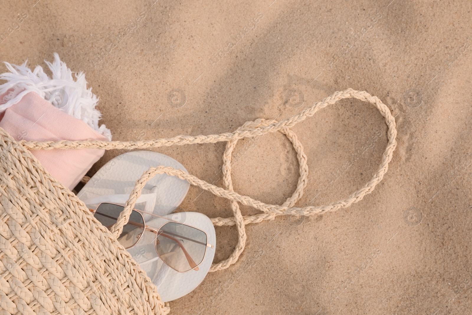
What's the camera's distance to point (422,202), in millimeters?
420 mm from the camera.
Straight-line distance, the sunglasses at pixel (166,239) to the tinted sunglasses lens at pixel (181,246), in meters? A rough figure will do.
Straight line: 0.02 m.
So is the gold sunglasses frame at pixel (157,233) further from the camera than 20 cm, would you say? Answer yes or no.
Yes
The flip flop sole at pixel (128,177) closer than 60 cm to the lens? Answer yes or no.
Yes
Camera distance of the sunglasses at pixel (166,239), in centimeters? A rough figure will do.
Roughly 41 cm.
